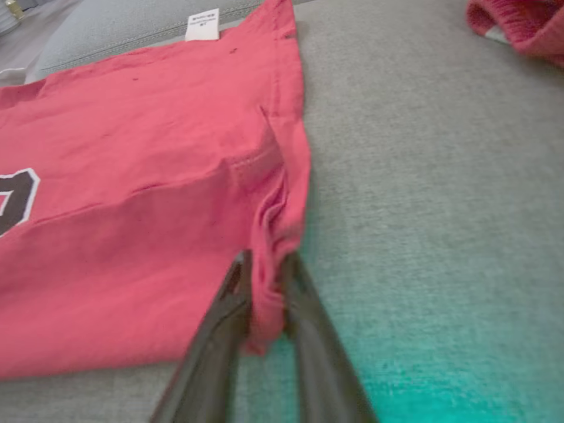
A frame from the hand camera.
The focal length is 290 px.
**The garment seen at [121, 118] — depth?**
Depth: 170mm.

**Quick check: how far is the garment seen at [121, 118] from the red cloth seen at [562, 35]?**
The distance is about 215mm.

**Camera-to-red cloth seen at [562, 35] range?**
Approximately 123mm.

**The surface at [34, 151] or the surface at [190, 257]: which one is nearer the camera?**
I'd say the surface at [190, 257].

**How far into the scene is the surface at [380, 304], counting from the camera?**
I'd estimate 89mm.

**How far is the surface at [212, 274] from me, looking through this camera?**
It's 96mm away.

**Distance to the surface at [129, 89] exceeds distance to the surface at [480, 245] by how much?**
The surface at [129, 89] is 99mm farther back.

